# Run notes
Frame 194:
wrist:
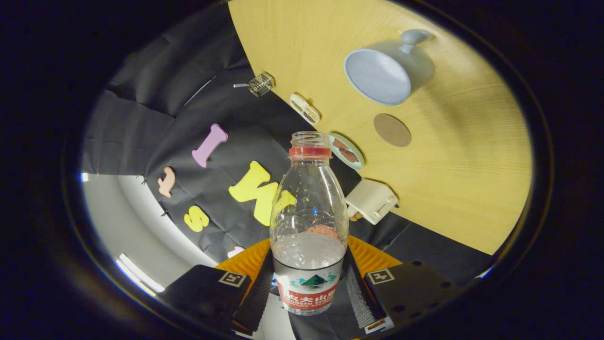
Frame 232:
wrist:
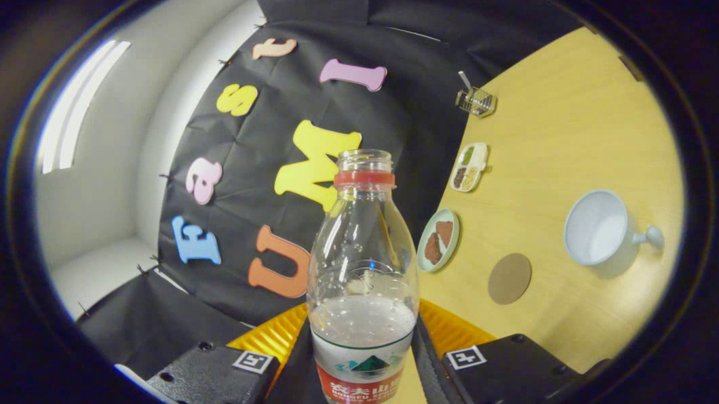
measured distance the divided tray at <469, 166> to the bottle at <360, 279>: 626 mm.
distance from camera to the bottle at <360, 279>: 87 mm.
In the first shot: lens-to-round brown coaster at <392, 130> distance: 291 mm.
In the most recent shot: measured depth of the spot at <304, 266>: 845 mm.
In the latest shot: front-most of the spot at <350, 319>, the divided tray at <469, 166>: The spot at <350, 319>.
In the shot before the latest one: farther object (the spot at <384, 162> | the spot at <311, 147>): The spot at <384, 162>.
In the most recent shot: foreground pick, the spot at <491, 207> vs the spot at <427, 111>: The spot at <491, 207>.
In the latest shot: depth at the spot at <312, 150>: 836 mm.
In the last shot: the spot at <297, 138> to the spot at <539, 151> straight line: 825 mm.
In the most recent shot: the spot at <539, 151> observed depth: 304 mm.
